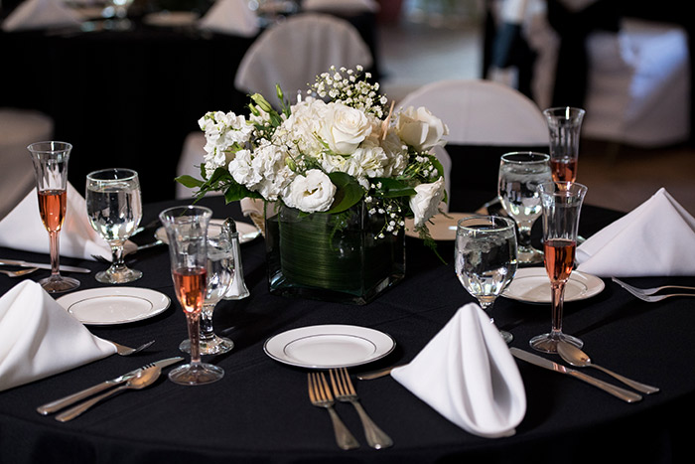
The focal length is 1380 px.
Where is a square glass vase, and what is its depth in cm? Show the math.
Location: (332, 254)
Edge pixels: (266, 246), (404, 263)
Apparent size = sqrt((404 - 266)^2 + (263 - 246)^2) = 139 px
True size ≈ 18.1 cm
Depth = focal length * true size / apparent size = 1380 * 18.1 / 139 = 179.7 cm
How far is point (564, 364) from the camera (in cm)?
160.2
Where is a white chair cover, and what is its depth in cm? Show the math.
Location: (481, 111)
Edge pixels: (403, 97), (546, 129)
Apparent size = sqrt((546 - 403)^2 + (129 - 97)^2) = 147 px
True size ≈ 29.6 cm
Depth = focal length * true size / apparent size = 1380 * 29.6 / 147 = 277.9 cm
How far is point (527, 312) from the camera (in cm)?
176.6
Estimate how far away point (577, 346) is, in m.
1.644
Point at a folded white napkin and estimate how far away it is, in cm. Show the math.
Location: (469, 376)
Edge pixels: (436, 335), (513, 433)
Apparent size = sqrt((513 - 436)^2 + (433 - 335)^2) = 125 px
True size ≈ 13.5 cm
Depth = focal length * true size / apparent size = 1380 * 13.5 / 125 = 149.0 cm
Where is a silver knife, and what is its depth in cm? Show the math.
Location: (100, 387)
Edge pixels: (37, 411), (181, 357)
Apparent size = sqrt((181 - 37)^2 + (411 - 357)^2) = 154 px
True size ≈ 16.6 cm
Depth = focal length * true size / apparent size = 1380 * 16.6 / 154 = 148.8 cm
